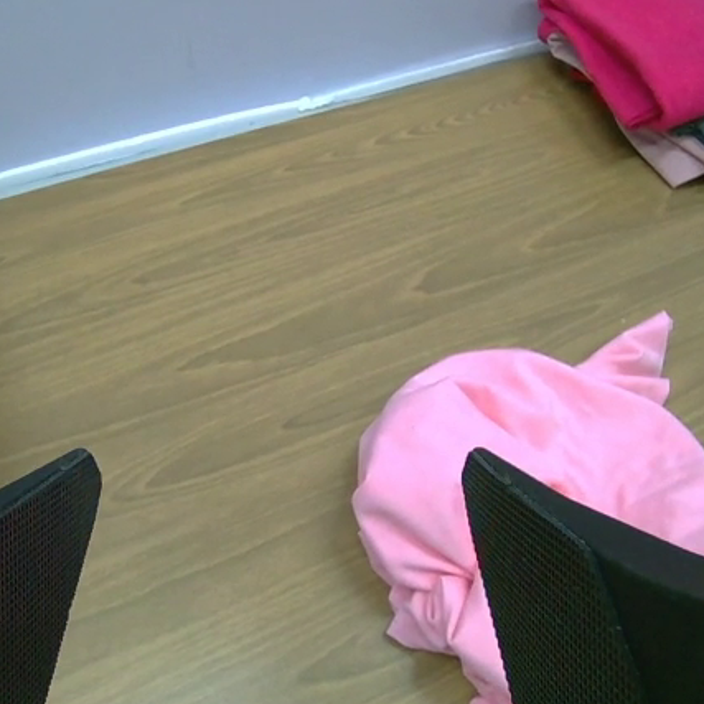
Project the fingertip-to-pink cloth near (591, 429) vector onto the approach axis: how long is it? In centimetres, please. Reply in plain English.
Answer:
Approx. 16.1 cm.
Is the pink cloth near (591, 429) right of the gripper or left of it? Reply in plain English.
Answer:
Should be right.
